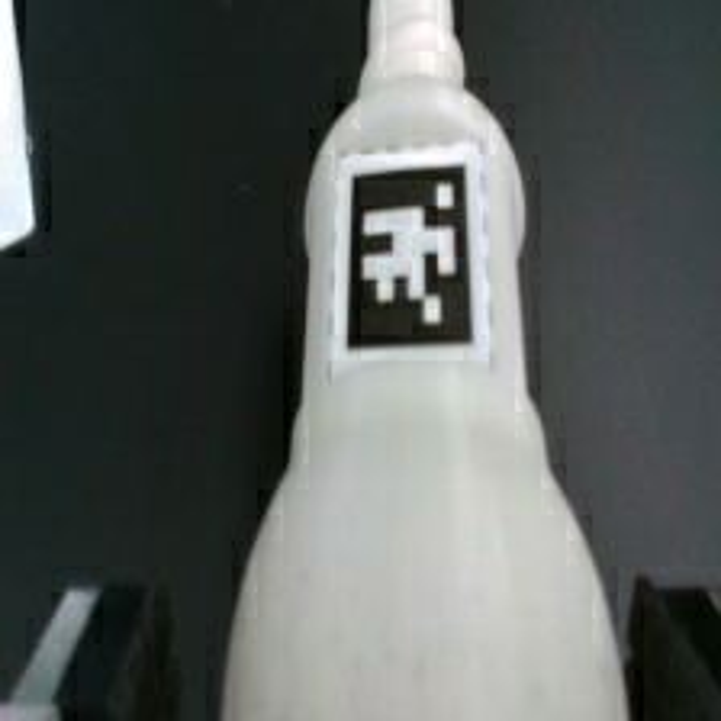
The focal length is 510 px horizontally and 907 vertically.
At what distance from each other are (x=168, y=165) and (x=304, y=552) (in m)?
0.094

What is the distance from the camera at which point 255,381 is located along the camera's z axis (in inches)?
4.91

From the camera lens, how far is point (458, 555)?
0.200 feet

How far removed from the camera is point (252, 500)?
0.119m

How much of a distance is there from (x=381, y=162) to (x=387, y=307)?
17 mm

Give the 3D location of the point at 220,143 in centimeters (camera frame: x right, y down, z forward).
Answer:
(-3.9, -3.2, 13.8)

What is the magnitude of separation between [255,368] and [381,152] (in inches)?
1.99

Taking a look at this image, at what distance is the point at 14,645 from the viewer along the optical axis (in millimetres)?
113

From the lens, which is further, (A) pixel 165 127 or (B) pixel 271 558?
(A) pixel 165 127

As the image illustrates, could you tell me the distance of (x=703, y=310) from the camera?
0.126 m

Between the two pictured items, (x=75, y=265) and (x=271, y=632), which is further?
(x=75, y=265)

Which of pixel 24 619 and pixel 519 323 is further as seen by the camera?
pixel 24 619

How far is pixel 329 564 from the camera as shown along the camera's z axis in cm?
6.3

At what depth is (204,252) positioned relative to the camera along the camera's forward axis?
132mm

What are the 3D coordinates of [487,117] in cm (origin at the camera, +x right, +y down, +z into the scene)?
(2.3, -2.5, 9.5)

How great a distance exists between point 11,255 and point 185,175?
0.046 metres

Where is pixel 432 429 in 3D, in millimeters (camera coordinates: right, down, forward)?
(9, 6, 71)

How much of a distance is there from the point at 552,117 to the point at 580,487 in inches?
2.24

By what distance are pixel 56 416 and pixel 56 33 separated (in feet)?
0.216

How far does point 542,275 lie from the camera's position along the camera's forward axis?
12.9 cm

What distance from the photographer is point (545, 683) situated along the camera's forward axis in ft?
0.186

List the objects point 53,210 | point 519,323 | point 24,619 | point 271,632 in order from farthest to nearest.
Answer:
point 53,210 > point 24,619 > point 519,323 > point 271,632

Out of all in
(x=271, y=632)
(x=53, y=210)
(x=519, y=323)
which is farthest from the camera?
(x=53, y=210)
